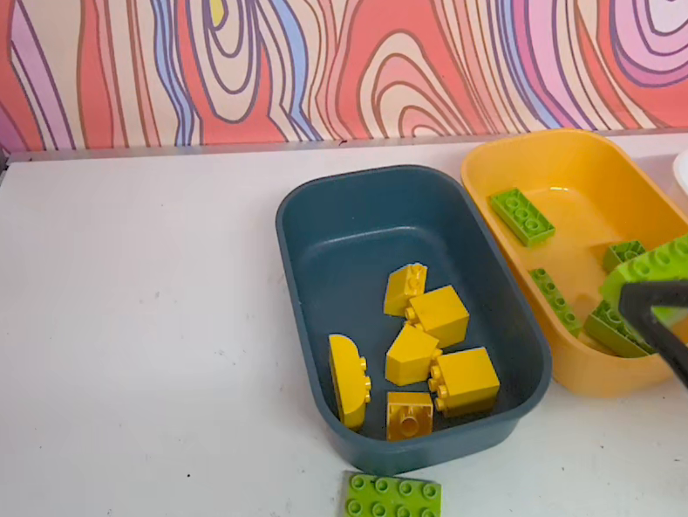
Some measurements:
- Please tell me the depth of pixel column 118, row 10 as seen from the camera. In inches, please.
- From the lens, pixel column 118, row 10 is about 23 inches away.
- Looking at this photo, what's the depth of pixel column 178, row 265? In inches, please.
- The camera is separated from pixel column 178, row 265 by 21 inches.
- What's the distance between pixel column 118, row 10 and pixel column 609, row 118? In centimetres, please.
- The 3D distance between pixel column 118, row 10 and pixel column 609, row 118 comes to 55 centimetres.
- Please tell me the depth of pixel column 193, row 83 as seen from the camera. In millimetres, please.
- The estimated depth of pixel column 193, row 83 from the camera is 637 millimetres.
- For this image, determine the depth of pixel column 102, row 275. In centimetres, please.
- The depth of pixel column 102, row 275 is 53 centimetres.
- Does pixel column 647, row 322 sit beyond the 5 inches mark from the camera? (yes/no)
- Yes
